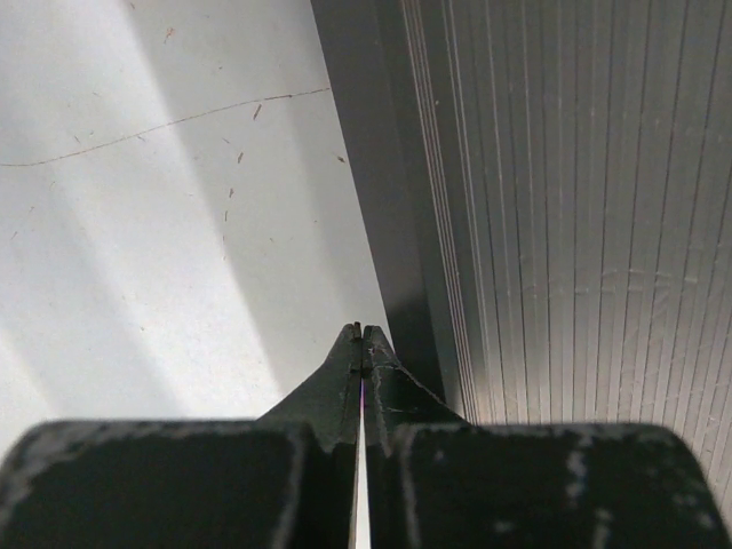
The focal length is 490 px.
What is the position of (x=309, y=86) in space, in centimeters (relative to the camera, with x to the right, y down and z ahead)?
(-2.0, -6.6, 17.3)

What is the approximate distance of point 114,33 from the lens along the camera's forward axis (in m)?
0.168

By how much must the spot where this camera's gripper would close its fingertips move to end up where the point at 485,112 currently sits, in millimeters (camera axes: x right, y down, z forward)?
(37, -70, 3)

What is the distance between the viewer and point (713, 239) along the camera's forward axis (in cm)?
18.0

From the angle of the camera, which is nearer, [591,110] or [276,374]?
[591,110]

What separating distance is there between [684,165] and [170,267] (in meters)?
0.206

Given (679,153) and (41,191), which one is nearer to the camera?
(679,153)

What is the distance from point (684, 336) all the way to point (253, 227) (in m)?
0.184

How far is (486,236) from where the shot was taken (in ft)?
0.562

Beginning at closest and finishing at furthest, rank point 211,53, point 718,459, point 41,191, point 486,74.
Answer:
point 486,74, point 211,53, point 41,191, point 718,459

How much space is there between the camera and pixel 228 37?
166mm

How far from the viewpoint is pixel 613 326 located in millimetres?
195

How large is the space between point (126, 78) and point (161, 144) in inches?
1.00

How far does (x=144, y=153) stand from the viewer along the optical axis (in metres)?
0.191

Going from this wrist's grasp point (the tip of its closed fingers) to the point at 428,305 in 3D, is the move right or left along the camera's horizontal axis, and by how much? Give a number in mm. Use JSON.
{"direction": "right", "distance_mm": 19}

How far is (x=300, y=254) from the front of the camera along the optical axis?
21.0 centimetres

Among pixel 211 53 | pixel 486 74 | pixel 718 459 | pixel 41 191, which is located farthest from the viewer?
pixel 718 459

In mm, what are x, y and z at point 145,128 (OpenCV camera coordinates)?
(-83, -55, 186)

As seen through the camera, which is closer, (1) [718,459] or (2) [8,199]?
(2) [8,199]

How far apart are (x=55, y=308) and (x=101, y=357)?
34 millimetres

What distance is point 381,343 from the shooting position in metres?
0.124

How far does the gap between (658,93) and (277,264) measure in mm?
154

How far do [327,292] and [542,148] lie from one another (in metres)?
0.107

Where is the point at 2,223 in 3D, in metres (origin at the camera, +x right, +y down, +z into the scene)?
(-0.158, -0.022, 0.214)

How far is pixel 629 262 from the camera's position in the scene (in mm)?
183

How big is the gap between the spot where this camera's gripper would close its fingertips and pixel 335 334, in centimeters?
8.3

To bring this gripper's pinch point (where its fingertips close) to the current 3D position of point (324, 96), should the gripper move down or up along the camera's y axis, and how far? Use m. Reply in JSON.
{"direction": "up", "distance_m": 0.082}
